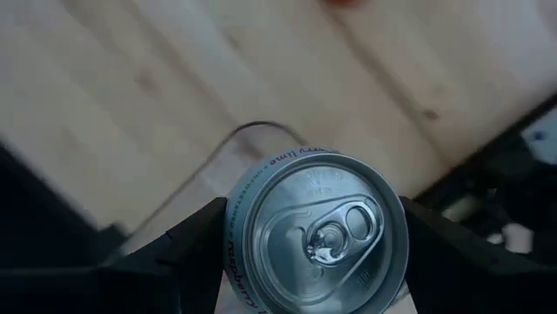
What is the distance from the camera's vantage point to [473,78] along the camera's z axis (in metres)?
0.269

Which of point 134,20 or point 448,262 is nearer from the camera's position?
point 448,262

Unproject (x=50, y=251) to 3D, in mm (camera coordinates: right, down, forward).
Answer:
(-263, 106, 318)

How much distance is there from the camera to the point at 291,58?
10.49 inches

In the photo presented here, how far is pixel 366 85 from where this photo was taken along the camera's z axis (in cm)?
27.1

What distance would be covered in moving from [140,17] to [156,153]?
0.128 metres

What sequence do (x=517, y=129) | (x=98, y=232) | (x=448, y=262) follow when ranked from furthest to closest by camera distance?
(x=98, y=232)
(x=517, y=129)
(x=448, y=262)

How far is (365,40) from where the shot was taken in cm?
26.2

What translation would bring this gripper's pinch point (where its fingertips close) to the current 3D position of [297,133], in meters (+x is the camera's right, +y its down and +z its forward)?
(0.005, -0.043, 0.174)

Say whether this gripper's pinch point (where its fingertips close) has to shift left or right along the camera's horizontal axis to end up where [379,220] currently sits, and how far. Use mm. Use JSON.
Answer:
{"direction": "right", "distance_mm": 20}

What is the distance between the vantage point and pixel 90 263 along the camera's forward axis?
0.318m

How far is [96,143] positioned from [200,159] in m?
0.109

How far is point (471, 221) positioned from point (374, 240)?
0.900ft

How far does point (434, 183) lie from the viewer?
0.292 metres

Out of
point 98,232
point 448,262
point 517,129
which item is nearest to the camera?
point 448,262

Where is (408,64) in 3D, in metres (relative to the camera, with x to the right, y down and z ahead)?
(0.121, -0.089, 0.266)

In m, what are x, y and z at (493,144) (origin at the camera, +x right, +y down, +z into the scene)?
(0.189, -0.012, 0.250)

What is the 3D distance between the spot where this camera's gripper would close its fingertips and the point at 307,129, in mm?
180

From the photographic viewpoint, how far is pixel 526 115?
10.84 inches

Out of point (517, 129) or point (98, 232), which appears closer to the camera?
point (517, 129)

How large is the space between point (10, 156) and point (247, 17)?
285 millimetres

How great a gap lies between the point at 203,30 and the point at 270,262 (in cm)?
24.5

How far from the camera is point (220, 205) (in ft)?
0.303

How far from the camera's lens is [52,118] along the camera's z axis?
28.4 cm

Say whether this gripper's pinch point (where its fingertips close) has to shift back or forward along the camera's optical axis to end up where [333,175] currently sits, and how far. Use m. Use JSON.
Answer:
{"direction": "back", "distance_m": 0.021}

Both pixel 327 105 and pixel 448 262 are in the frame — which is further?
pixel 327 105

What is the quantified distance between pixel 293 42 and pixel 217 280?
0.233 meters
